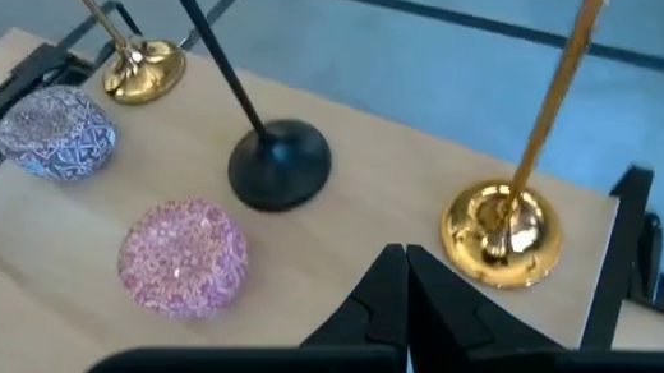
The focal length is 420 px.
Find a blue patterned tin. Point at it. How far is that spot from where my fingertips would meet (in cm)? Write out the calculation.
Where the fingertips would meet: pixel (408, 262), depth: about 10.9 cm
Blue patterned tin: pixel (56, 130), depth: about 26.2 cm
Forward = object depth - fingertip depth = 26.2 - 10.9 = 15.3 cm
Right of the fingertips: about -20.9 cm
Down from the fingertips: about -5.7 cm
Total distance = sqrt(forward^2 + right^2 + down^2) = sqrt(15.3^2 + (-20.9)^2 + (-5.7)^2) = 26.5 cm
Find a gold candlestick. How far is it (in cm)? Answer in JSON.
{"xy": [502, 231], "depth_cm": 22.3}
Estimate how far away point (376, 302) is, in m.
0.073
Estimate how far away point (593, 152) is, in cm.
134.3
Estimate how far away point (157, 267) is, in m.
0.210
